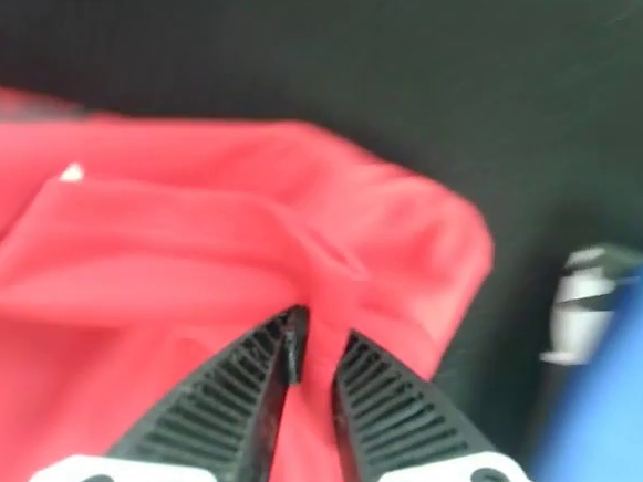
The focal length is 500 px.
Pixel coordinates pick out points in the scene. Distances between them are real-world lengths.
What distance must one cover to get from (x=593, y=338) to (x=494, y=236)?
0.193ft

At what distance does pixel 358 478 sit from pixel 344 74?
17.6cm

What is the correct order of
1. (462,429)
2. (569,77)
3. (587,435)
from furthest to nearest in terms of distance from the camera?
(569,77) > (587,435) > (462,429)

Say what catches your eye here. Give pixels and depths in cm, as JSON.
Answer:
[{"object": "blue shirt", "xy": [619, 427], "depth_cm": 16.0}]

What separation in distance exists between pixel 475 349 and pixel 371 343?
107 mm

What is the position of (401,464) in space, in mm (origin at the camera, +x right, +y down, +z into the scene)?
(13, 37, 82)

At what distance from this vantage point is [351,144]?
21.4 centimetres

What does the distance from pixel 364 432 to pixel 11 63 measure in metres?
0.208

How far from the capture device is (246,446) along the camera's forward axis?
0.088 metres

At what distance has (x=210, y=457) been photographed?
0.278 feet

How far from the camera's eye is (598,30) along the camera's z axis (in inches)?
8.90

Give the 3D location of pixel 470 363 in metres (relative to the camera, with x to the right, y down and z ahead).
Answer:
(0.063, 0.051, 0.206)

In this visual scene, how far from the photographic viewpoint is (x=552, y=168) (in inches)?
8.55

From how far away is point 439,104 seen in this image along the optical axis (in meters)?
0.219

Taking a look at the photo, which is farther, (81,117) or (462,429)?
(81,117)

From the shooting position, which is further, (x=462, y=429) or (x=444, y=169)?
(x=444, y=169)

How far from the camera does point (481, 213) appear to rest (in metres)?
0.214

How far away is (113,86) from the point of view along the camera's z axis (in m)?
0.212
